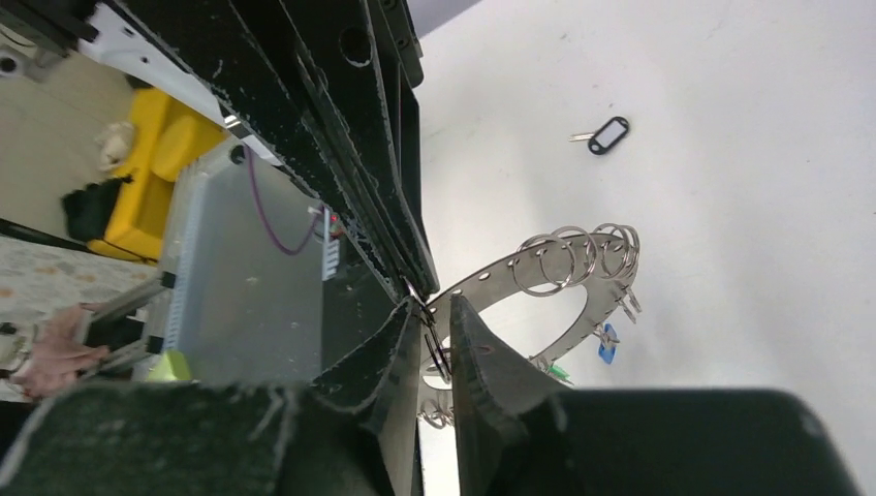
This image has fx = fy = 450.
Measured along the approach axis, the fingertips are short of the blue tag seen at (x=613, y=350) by 8.9 cm.
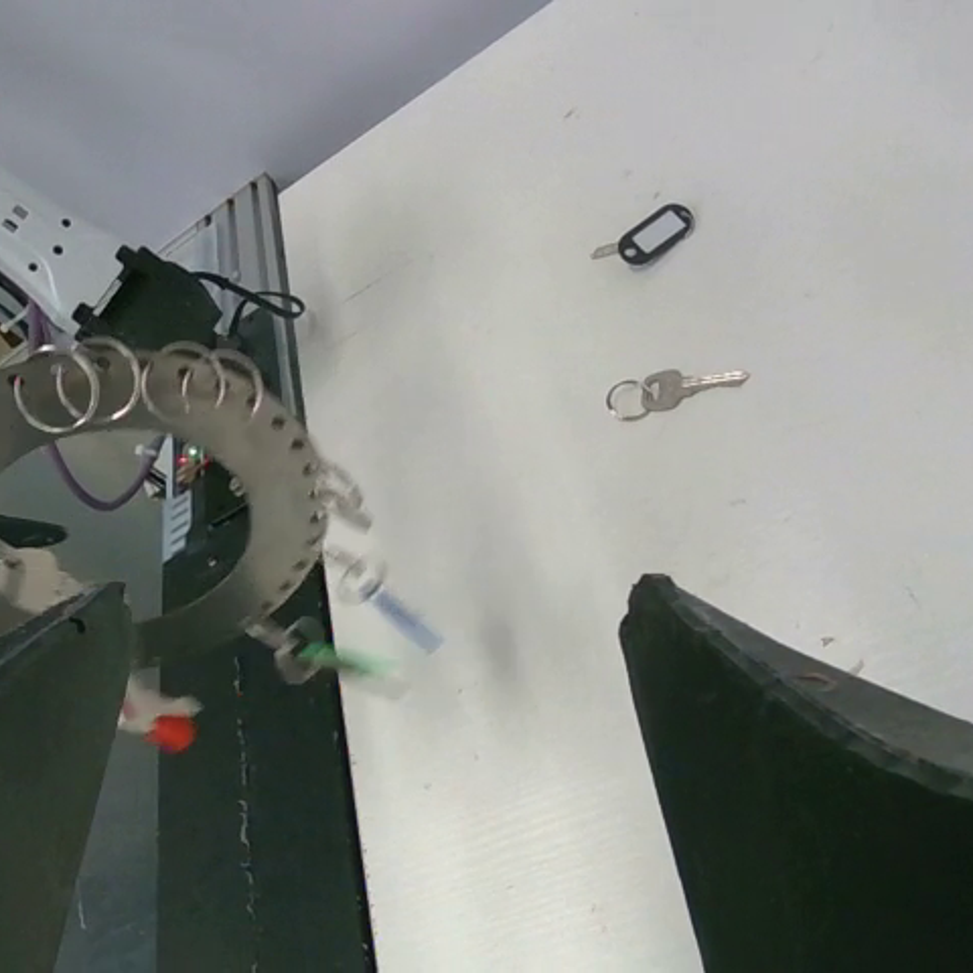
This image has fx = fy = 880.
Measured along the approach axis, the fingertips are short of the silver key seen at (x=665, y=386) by 25.5 cm.
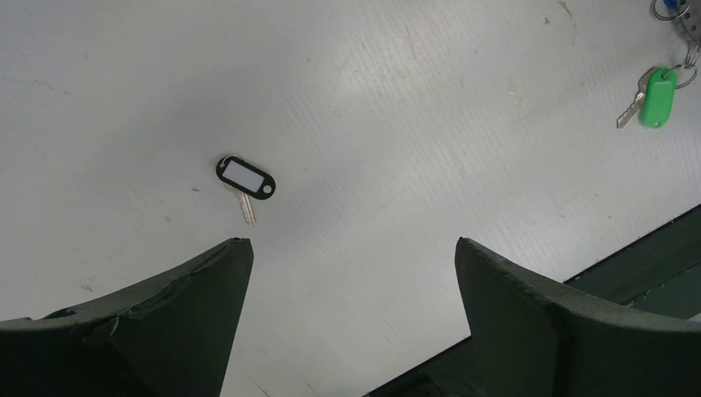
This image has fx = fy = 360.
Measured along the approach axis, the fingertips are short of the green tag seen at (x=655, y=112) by 16.6 cm.
